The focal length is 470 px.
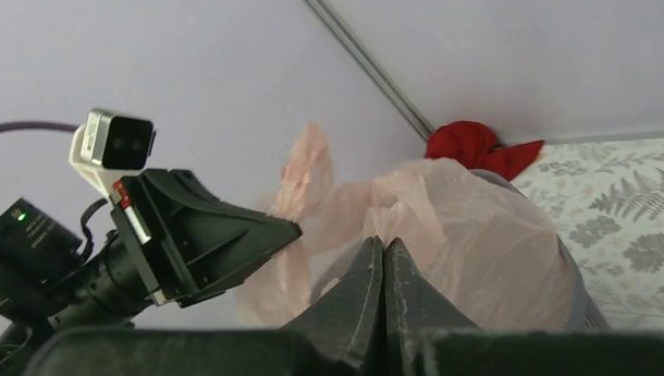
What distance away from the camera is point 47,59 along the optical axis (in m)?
0.78

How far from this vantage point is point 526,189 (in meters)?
0.81

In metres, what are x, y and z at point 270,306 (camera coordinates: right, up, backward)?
(-0.043, -0.085, -0.344)

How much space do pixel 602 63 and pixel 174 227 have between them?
2.097 feet

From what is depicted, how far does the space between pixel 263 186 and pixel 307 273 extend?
2.032ft

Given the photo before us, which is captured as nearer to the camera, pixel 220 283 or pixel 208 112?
pixel 220 283

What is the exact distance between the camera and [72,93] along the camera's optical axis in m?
0.80

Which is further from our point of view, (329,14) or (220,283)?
(329,14)

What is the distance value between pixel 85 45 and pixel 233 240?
623 mm

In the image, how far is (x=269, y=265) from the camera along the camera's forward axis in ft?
1.11

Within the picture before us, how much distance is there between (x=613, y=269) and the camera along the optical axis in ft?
1.89

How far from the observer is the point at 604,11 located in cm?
59.6

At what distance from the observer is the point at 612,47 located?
629 mm

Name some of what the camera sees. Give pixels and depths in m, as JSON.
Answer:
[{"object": "red cloth", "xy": [480, 145], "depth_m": 0.947}]

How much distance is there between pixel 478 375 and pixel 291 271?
310 millimetres

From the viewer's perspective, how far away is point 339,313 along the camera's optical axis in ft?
0.28

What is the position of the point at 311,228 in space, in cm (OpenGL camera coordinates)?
(-1.3, -2.8, -33.5)

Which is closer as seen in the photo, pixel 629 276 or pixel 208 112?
pixel 629 276
